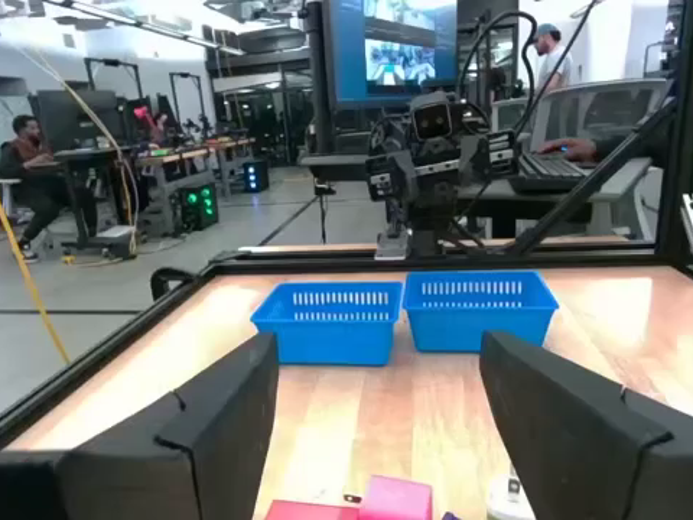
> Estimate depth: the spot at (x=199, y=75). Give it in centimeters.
544.0 centimeters
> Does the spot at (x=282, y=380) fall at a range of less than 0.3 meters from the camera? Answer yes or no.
No
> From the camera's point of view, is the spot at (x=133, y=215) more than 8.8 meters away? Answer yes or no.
No
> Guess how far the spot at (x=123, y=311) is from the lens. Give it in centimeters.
298.9 centimeters
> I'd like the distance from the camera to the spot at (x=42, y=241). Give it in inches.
173.8 inches
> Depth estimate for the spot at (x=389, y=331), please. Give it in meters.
0.454 meters
